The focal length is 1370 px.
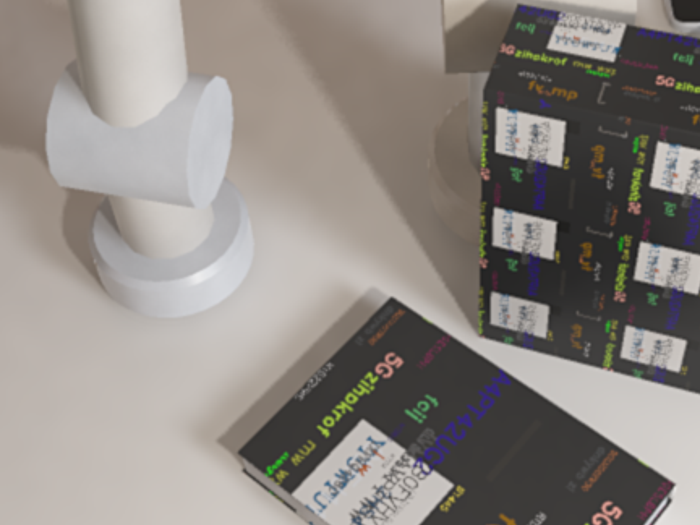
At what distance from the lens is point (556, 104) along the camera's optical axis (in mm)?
611

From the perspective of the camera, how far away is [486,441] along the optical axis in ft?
2.37

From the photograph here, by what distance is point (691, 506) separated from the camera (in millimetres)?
716

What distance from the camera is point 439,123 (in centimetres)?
83.9

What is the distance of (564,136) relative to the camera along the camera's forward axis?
625 mm

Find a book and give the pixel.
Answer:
[459,488]

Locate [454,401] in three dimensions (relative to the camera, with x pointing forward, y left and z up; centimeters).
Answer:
(73.7, -5.6, -7.5)

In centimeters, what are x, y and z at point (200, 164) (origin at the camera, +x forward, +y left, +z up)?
(72.3, 8.0, 5.2)

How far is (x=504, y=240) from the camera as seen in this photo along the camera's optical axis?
2.308ft

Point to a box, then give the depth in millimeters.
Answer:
(648, 196), 638 millimeters

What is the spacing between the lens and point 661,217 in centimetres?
64.7

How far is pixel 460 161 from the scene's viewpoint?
2.686 ft
